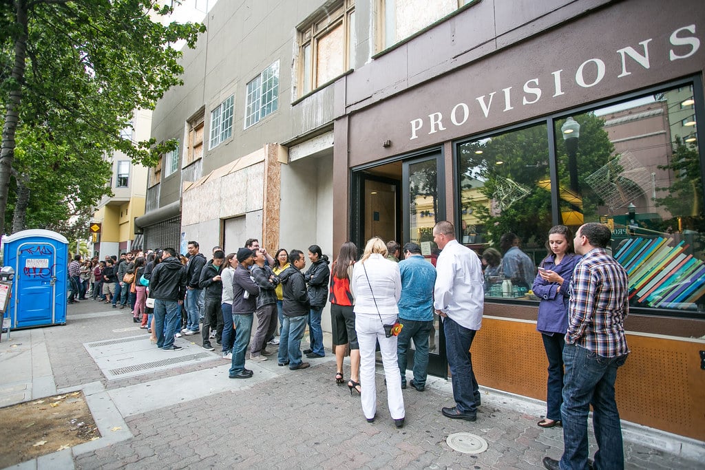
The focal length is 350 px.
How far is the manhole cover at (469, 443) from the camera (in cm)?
332.2
